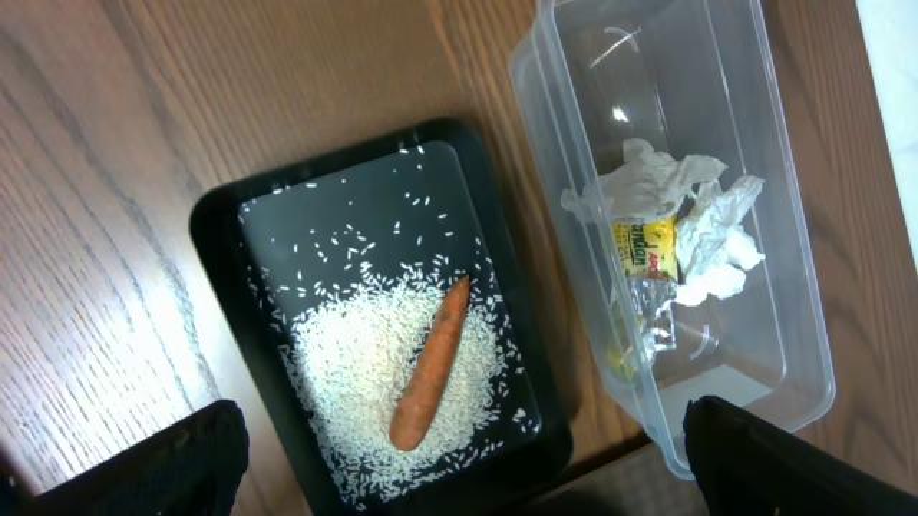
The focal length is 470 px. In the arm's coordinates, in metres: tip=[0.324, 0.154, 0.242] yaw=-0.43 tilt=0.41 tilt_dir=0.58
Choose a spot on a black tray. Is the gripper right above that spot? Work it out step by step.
Black tray: at (281, 208)
Spot straight below the gripper: (381, 266)
Gap right in the picture ≈ -0.068 m
Gap up in the picture ≈ 0.042 m
Picture right, in the arm's axes = (cos(yaw), sin(yaw)) = (cos(-0.43), sin(-0.43)) = (0.909, -0.417)
Picture up, in the arm's axes = (-sin(yaw), cos(yaw)) = (0.417, 0.909)
Move = gap right × picture right + gap up × picture up = -0.068 × (0.909, -0.417) + 0.042 × (0.417, 0.909) = (-0.044, 0.067) m
New position = tip + move = (0.324, 0.154) + (-0.044, 0.067) = (0.280, 0.221) m
Length of the move = √((-0.044)² + 0.067²) = 0.080 m
Lined up (within 0.02 m)? 0.080 ≥ 0.02, so no
